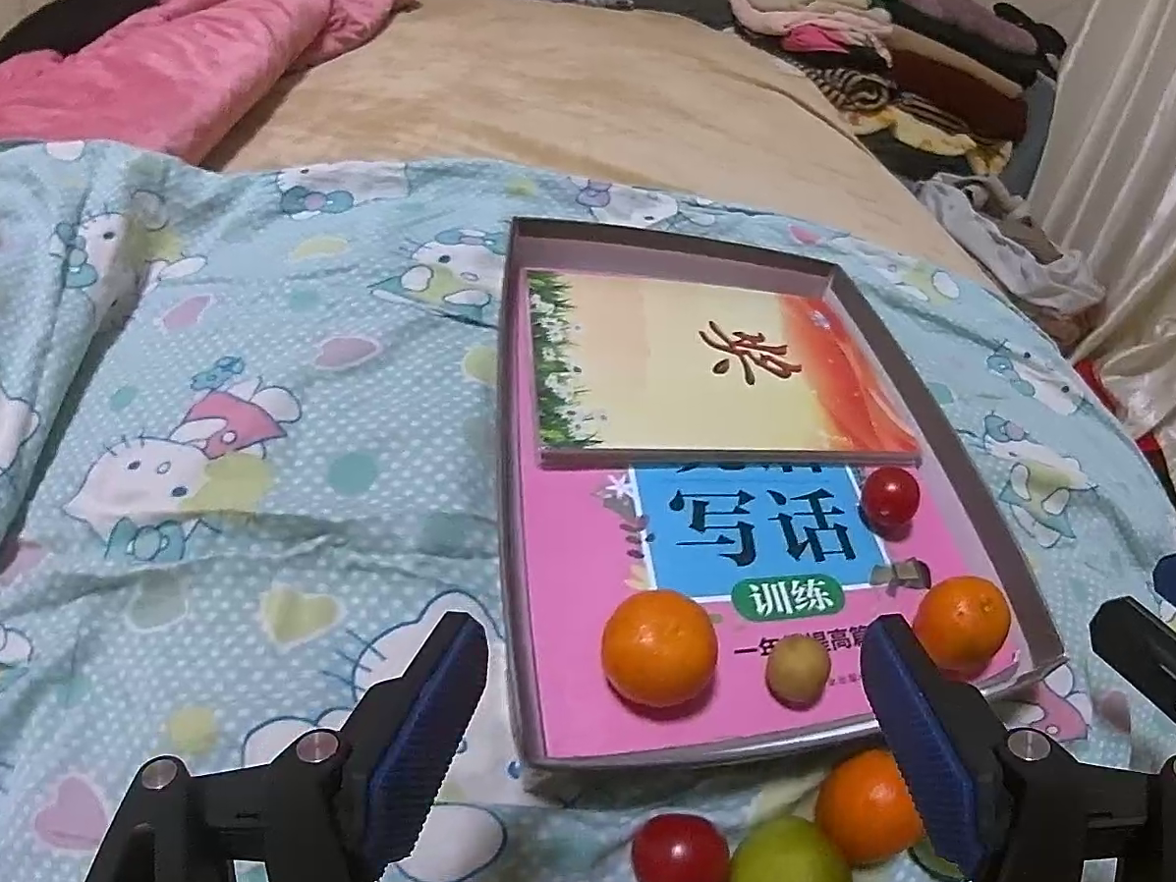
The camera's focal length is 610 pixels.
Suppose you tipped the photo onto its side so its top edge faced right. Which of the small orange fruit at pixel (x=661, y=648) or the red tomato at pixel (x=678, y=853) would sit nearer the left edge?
the red tomato
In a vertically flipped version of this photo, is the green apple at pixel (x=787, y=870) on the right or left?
right
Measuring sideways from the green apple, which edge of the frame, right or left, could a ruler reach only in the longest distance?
left
